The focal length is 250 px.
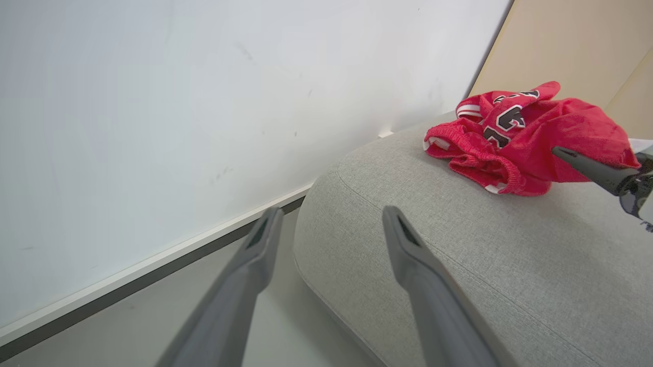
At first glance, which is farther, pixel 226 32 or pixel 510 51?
pixel 510 51

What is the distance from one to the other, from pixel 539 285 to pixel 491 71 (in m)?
1.267

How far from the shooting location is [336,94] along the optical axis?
24.55 inches

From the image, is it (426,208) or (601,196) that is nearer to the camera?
(426,208)

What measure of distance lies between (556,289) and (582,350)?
5.8 cm

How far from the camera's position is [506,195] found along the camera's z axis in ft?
1.118

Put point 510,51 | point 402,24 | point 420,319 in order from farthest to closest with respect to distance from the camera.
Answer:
point 510,51 > point 402,24 > point 420,319

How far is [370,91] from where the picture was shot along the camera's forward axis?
2.363 ft

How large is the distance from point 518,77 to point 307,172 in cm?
111.3

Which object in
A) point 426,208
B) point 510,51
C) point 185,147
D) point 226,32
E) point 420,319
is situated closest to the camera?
point 420,319

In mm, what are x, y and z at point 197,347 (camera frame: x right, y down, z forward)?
(-29, 34, 55)

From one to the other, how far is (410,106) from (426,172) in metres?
0.695

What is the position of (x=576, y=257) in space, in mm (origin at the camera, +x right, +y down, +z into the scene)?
(290, 73, 278)

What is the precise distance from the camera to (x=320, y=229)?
38.5cm

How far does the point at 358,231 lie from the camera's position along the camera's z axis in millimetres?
338

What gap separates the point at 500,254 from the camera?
0.915ft

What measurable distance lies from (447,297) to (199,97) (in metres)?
0.438

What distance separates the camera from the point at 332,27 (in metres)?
0.500

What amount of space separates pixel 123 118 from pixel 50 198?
0.144 meters

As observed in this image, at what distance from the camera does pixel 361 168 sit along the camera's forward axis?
37.7cm

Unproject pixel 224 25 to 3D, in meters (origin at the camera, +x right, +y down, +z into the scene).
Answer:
(-0.152, -0.250, 0.359)

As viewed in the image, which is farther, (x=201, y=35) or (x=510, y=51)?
(x=510, y=51)

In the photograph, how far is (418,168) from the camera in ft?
1.221
